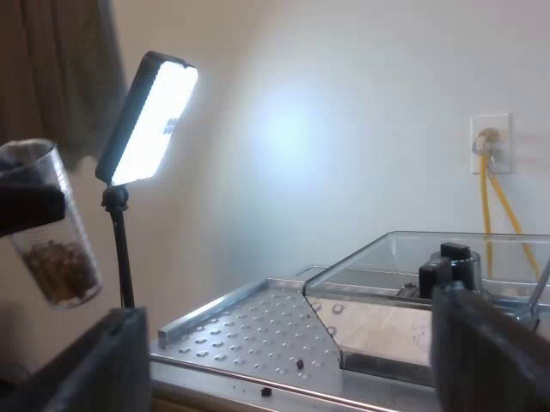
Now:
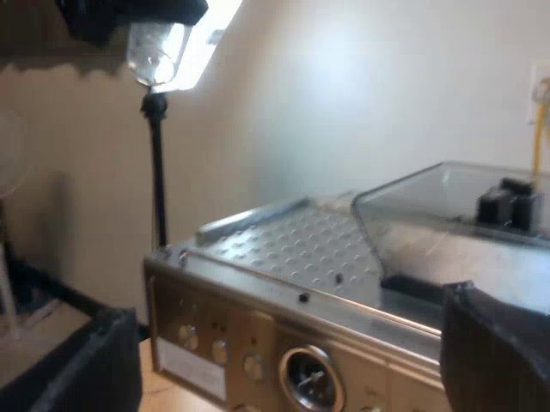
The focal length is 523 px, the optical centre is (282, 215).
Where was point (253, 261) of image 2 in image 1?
[217, 357]
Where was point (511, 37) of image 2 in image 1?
[444, 96]
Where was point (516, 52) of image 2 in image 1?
[451, 110]
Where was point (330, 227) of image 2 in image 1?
[291, 308]
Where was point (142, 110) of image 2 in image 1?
[103, 204]
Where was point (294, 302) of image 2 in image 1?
[257, 398]
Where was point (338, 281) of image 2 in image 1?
[299, 369]
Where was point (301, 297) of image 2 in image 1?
[263, 392]
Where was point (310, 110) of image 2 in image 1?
[268, 183]
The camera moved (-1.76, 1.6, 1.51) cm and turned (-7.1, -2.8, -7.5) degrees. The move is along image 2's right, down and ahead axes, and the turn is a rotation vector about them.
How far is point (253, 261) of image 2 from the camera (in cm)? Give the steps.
Match in image 1: (217, 357)
Lens distortion: small
With the camera's turn undone = (217, 357) rotated by (7.1, 2.8, 7.5) degrees = (231, 281)
Shift in x = 231 − 253 = -22 px
Pixels from centre = 231 − 282 = -51 px
Depth = (focal length × move right − pixels from centre × move ahead) ÷ shift = (523 × (-1.76) − (-51) × 1.51) ÷ (-22) = (-920.48 − (-77.01)) ÷ (-22) = -843.47 ÷ (-22) = 38.3 cm
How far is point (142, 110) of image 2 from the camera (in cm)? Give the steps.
Match in image 1: (103, 204)
Lens distortion: small
With the camera's turn undone = (103, 204) rotated by (7.1, 2.8, 7.5) degrees = (136, 118)
Shift in y = 118 − 110 = 8 px, too small to triangulate
Depth ≈ 130.3 cm
